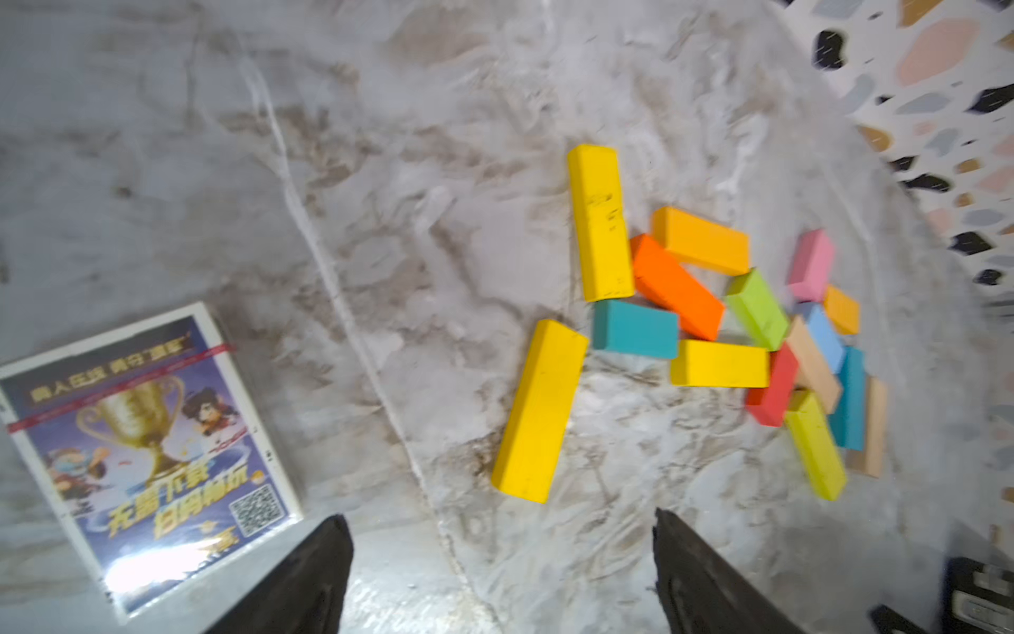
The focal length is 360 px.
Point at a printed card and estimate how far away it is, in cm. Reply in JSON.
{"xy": [148, 455], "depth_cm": 12.4}
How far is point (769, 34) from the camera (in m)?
0.329
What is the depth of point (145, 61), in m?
0.144
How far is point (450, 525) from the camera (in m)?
0.182
